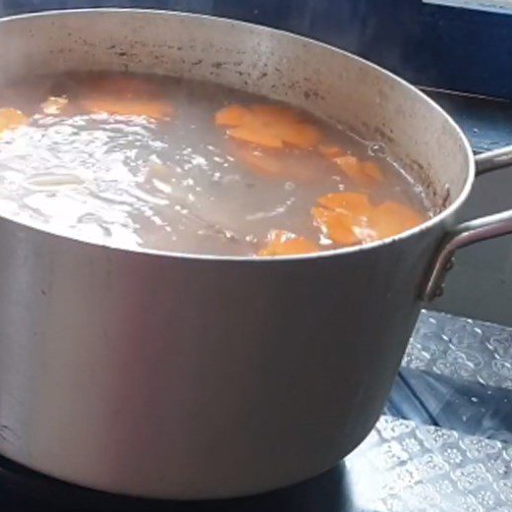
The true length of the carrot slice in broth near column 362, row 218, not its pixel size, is 5.2 cm.
